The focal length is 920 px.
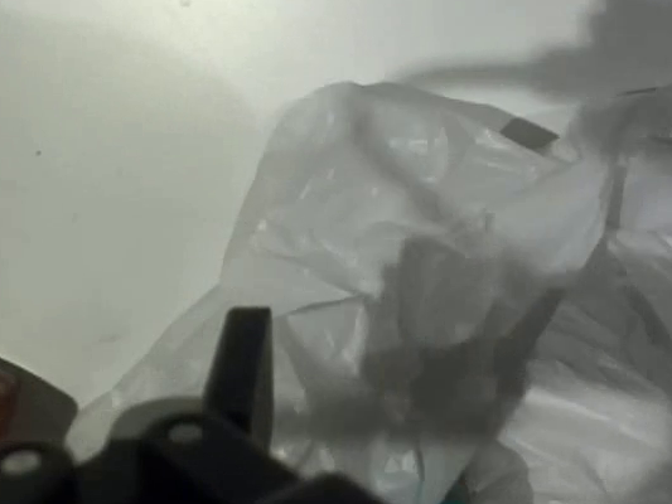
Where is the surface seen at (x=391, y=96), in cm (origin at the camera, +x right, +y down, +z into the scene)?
(1.5, -4.3, 25.1)

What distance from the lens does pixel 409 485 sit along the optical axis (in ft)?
0.744

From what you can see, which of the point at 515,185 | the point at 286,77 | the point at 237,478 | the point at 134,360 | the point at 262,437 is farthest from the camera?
the point at 134,360

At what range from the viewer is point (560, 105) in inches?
10.51

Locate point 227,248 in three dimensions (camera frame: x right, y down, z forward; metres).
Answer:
(-0.034, -0.001, 0.290)

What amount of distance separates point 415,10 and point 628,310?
10.7 cm

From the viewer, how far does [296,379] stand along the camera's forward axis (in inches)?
8.82

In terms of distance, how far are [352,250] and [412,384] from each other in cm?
4.2

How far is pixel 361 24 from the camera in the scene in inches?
10.56

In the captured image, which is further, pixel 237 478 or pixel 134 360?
pixel 134 360

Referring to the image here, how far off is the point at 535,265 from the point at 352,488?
0.148 m

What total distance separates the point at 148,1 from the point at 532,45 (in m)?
0.114

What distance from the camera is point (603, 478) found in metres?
0.289

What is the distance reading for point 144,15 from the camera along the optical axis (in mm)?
275

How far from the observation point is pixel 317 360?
22.5 cm

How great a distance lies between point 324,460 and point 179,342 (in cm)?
6.8

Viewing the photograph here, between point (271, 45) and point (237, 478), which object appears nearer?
point (237, 478)

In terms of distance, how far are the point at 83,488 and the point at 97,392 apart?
203 millimetres

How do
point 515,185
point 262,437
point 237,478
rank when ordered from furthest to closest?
point 515,185 → point 262,437 → point 237,478

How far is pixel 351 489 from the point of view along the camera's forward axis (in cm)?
9.7

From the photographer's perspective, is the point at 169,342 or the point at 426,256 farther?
the point at 169,342

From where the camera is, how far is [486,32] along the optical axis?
0.264 m

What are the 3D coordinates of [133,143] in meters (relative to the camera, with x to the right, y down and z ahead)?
(-0.063, -0.034, 0.285)
